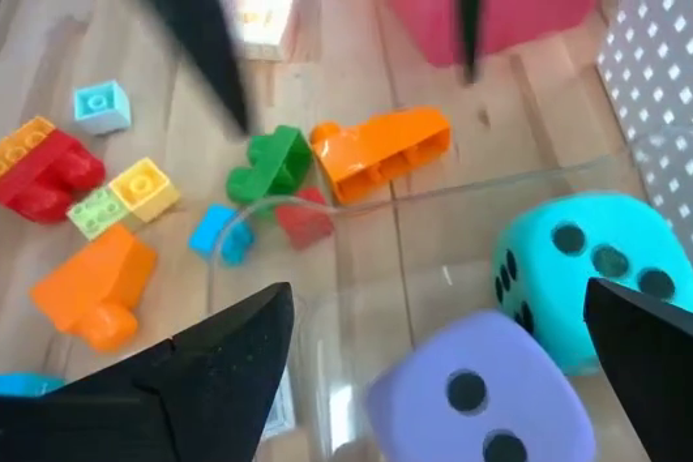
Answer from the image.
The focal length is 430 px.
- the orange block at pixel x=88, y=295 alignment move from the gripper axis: left by 206 mm, then down by 70 mm
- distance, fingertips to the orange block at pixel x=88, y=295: 253 mm
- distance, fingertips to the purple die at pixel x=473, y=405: 86 mm
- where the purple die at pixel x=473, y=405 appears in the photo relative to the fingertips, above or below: below
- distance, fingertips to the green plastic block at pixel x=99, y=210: 290 mm
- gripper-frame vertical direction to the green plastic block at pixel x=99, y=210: down
